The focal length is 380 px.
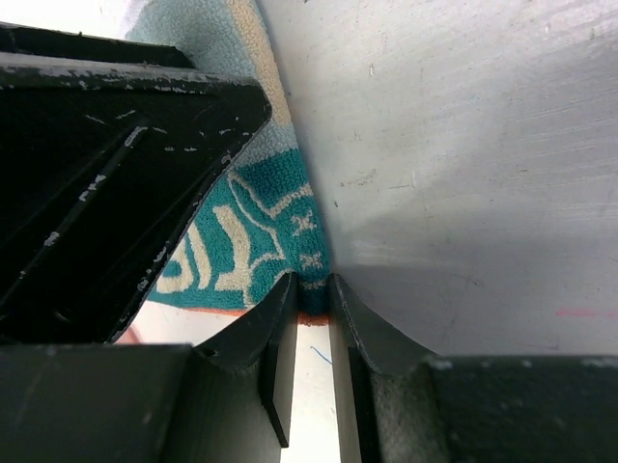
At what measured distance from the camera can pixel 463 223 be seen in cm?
10.9

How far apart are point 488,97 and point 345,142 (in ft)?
0.15

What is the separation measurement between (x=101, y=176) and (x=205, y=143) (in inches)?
1.02

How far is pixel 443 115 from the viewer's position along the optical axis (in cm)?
10.2

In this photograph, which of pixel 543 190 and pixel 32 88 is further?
pixel 543 190

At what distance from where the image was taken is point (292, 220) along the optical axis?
0.14m

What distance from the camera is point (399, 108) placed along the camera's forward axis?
4.30 inches

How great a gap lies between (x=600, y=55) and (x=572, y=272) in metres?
0.05

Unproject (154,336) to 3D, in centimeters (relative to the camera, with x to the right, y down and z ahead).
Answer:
(-13.8, 8.4, 32.1)

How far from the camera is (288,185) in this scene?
14.0 cm

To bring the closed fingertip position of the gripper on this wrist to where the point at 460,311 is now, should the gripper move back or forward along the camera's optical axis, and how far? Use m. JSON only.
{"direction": "back", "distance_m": 0.030}

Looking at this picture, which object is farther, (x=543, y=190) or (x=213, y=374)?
(x=543, y=190)

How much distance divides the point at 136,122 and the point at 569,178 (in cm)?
9.8

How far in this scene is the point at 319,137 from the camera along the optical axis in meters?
0.13

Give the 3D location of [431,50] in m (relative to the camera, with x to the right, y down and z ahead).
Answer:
(0.030, -0.049, 0.098)

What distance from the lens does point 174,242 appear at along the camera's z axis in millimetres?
95

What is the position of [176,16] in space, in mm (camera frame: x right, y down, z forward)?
(-53, -83, 141)

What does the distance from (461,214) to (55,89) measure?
0.10m

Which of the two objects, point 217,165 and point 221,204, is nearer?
point 217,165

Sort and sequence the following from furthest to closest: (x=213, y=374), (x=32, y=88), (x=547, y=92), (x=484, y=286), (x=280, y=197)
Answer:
1. (x=280, y=197)
2. (x=484, y=286)
3. (x=547, y=92)
4. (x=32, y=88)
5. (x=213, y=374)

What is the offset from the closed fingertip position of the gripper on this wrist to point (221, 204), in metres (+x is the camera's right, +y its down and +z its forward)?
(-0.039, -0.032, 0.013)

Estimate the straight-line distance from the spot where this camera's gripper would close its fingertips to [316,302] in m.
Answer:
0.008

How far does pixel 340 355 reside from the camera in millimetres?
111

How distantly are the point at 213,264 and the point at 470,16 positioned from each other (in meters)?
0.14

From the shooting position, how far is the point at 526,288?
0.340 feet

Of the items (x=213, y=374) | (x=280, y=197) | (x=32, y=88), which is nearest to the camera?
(x=213, y=374)

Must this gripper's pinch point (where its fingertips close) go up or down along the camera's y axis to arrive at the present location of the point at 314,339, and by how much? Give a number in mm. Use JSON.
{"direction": "down", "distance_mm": 29}
